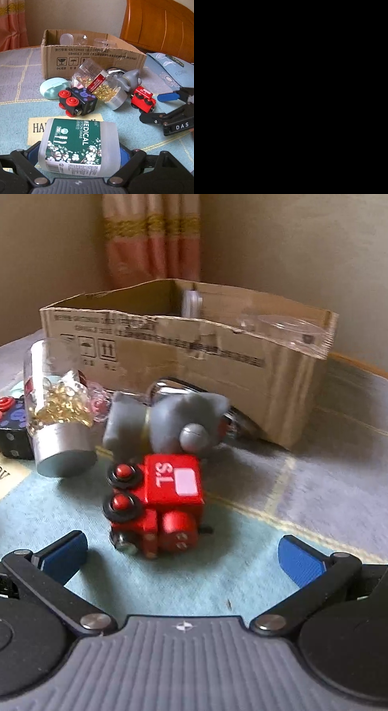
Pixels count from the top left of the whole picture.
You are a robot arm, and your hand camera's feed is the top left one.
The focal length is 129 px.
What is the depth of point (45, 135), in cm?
12.7
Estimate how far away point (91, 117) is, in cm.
21.2
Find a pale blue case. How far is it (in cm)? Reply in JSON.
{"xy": [54, 87], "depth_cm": 22.5}
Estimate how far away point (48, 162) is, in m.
0.111
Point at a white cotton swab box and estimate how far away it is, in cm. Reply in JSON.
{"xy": [78, 146], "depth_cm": 12.0}
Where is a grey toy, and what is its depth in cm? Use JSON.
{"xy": [129, 79], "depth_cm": 24.2}
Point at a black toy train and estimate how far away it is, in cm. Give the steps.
Pixel: (78, 102)
Endpoints: (59, 102), (97, 100)
Size in the image = sqrt((97 - 59)^2 + (102 - 100)^2) = 38 px
True size ≈ 6.2 cm
Distance = focal length * true size / size in the image = 129 * 6.2 / 38 = 21.0 cm
